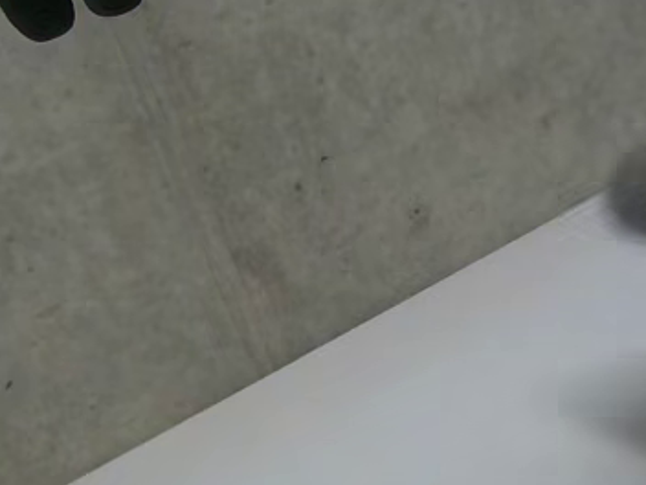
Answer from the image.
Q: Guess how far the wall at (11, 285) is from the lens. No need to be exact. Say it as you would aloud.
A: sixty-one centimetres
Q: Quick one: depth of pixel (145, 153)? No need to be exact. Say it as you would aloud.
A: sixty-five centimetres
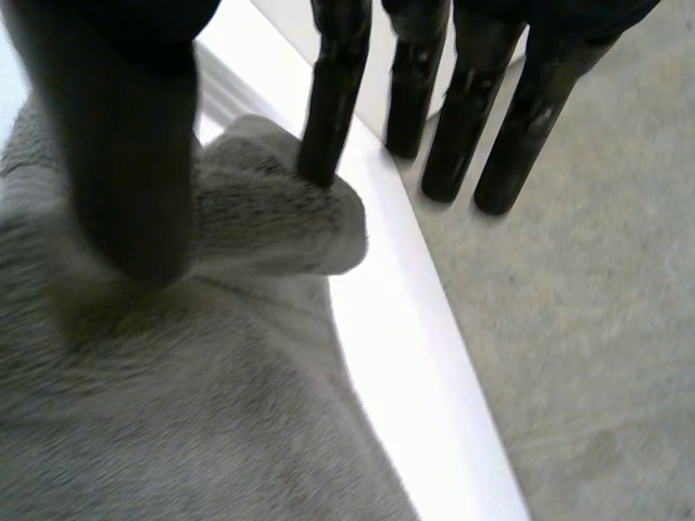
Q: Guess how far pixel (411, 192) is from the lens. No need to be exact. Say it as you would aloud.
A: seventy-seven centimetres
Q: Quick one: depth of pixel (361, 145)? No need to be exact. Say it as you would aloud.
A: seventy-one centimetres
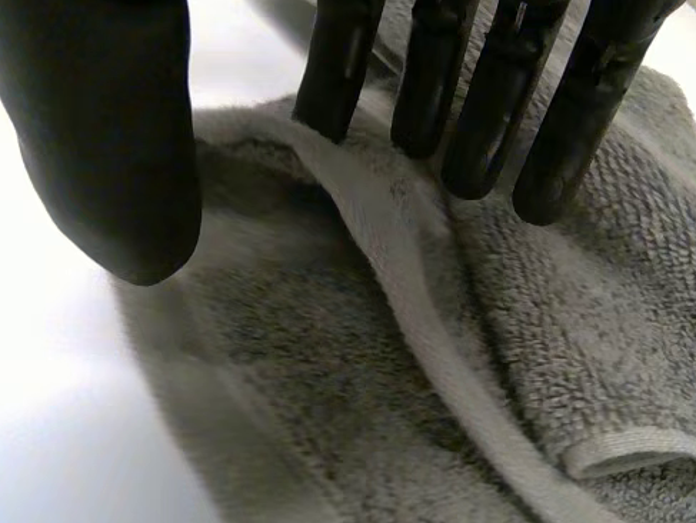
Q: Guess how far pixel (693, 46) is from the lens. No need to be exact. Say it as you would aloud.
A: sixty-two centimetres
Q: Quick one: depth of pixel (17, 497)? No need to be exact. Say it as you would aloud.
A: seventeen centimetres
